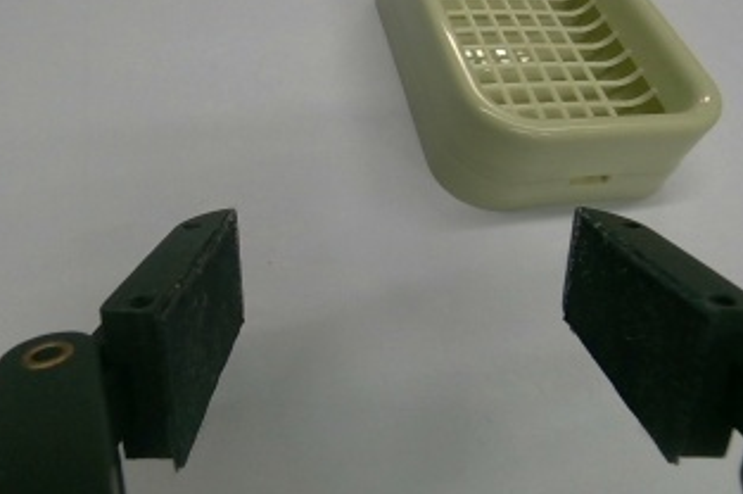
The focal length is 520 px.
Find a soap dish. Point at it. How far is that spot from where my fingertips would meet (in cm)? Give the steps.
Where the fingertips would meet: at (395, 248), depth ≈ 11.4 cm
Soap dish: at (563, 91), depth ≈ 17.4 cm
Ahead = object depth − fingertip depth = 17.4 − 11.4 = 6.0 cm
Right of the fingertips ≈ 6.2 cm
Down from the fingertips ≈ -4.9 cm
Distance = √(ahead² + right² + down²) = √(6.0² + 6.2² + (-4.9)²) = 9.9 cm
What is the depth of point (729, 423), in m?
0.07
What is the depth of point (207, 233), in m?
0.09
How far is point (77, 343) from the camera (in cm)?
6.5
